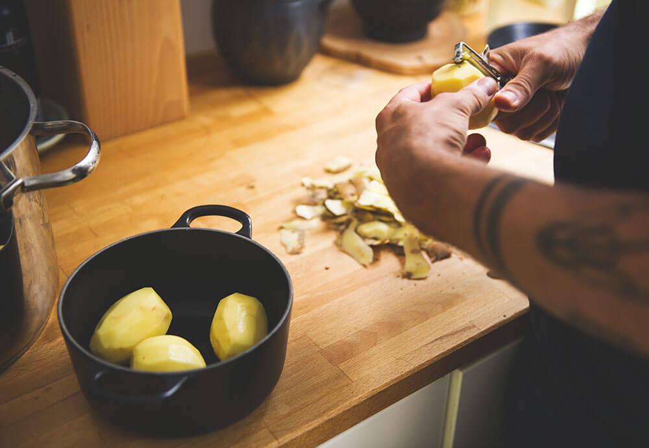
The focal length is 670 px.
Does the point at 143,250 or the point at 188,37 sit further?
the point at 188,37

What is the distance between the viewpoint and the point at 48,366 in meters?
0.66

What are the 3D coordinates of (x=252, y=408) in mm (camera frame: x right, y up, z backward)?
(-64, -163, -593)

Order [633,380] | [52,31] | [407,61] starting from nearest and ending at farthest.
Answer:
[633,380] → [52,31] → [407,61]

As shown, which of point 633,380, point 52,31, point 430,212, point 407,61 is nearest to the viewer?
point 430,212

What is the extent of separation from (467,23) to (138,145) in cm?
87

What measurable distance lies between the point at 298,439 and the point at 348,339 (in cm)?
14

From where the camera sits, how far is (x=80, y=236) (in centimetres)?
84

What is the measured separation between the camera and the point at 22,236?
60cm

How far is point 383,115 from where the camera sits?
0.64m

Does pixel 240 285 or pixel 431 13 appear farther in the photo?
pixel 431 13

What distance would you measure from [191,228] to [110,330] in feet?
0.40

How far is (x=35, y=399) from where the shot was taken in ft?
2.04

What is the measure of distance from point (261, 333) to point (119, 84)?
1.91ft

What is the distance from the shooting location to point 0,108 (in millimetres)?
687

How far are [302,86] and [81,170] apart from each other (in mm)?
722

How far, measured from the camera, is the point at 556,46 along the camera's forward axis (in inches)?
30.4

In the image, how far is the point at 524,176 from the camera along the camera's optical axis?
1.54 feet

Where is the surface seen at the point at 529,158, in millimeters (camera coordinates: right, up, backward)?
(311, 100, -1018)

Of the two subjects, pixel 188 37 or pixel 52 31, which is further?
pixel 188 37

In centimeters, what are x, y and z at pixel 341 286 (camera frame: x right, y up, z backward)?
(2, -7, -78)

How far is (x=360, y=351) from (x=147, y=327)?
0.22 metres

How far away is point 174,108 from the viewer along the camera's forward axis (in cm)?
111
